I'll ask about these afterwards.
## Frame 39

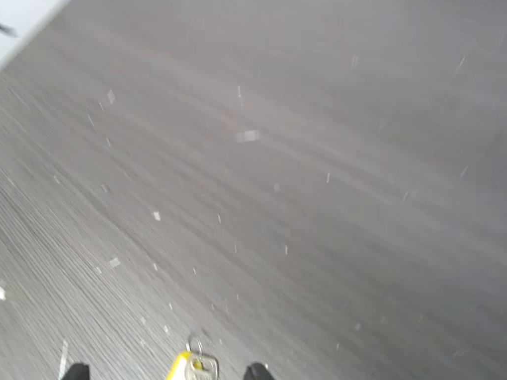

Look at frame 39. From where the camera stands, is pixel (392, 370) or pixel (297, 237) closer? Pixel (392, 370) is nearer the lens.
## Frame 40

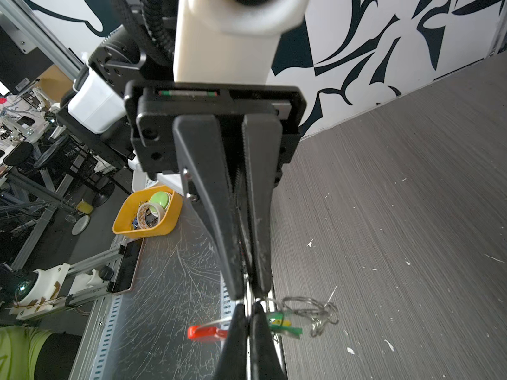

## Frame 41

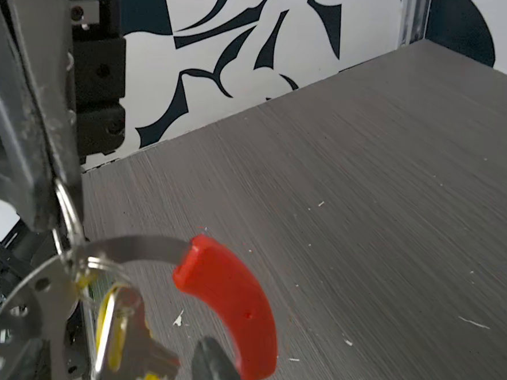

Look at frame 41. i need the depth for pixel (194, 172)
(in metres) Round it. About 0.65 m.
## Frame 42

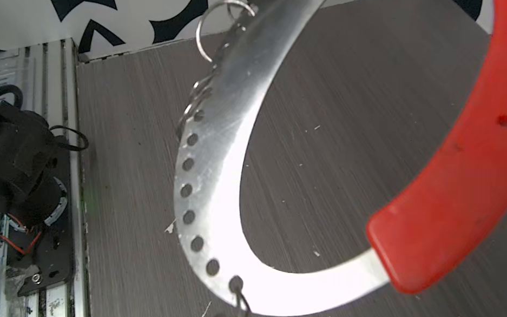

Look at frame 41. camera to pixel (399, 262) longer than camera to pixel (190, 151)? Nope.
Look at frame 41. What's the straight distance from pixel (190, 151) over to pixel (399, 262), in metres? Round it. About 0.33 m.
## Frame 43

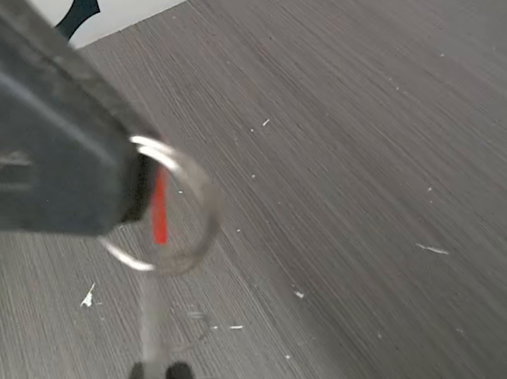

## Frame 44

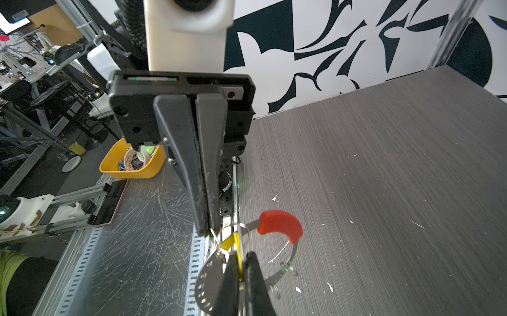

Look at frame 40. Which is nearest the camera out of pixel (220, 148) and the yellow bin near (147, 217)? Pixel (220, 148) sits closer.
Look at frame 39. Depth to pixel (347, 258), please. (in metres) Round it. It's roughly 0.28 m from the lens.
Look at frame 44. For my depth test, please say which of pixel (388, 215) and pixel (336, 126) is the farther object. Pixel (336, 126) lies farther out.
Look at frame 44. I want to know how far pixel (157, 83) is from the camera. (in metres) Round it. Around 0.11 m.
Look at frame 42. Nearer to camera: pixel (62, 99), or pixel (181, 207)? I'd say pixel (181, 207).
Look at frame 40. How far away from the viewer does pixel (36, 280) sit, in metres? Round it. I'd say 0.69 m.
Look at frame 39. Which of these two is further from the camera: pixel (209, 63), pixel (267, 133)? I'd go with pixel (209, 63).
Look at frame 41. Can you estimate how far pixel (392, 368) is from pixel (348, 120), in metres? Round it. Around 0.37 m.
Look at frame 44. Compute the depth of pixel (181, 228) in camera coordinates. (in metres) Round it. Around 0.50 m.
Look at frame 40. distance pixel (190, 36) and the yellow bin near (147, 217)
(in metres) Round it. approx 0.72 m
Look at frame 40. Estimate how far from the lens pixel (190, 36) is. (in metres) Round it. 0.09 m from the camera.
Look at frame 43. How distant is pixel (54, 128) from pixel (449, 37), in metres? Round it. I get 0.59 m.
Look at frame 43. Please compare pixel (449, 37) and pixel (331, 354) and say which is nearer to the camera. Pixel (331, 354) is closest.
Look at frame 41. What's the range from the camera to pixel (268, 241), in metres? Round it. Depth: 0.56 m.
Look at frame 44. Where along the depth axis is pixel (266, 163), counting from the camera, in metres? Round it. The camera is 0.55 m from pixel (266, 163).
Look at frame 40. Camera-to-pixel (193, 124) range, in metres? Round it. Maybe 0.10 m.
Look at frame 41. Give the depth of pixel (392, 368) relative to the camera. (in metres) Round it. 0.46 m.
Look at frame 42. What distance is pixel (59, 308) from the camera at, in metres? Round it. Looks like 0.40 m.
